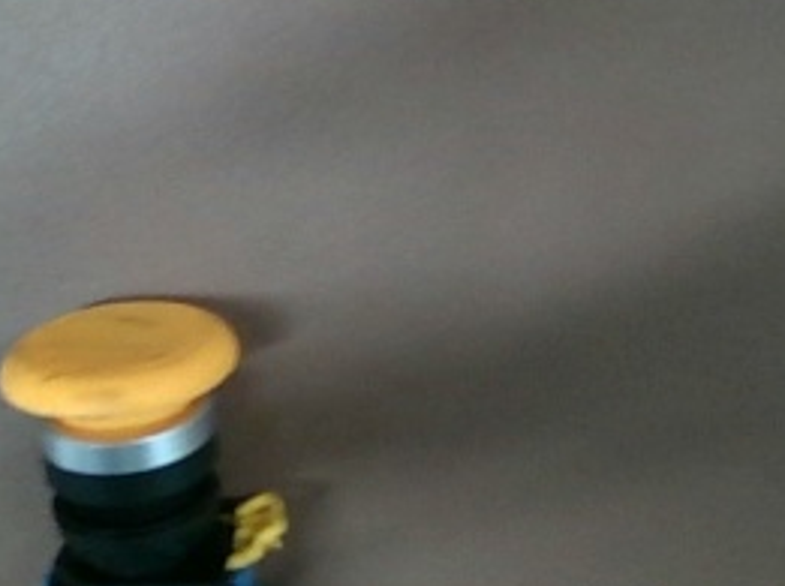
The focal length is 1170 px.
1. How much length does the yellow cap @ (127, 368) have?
3.8 centimeters
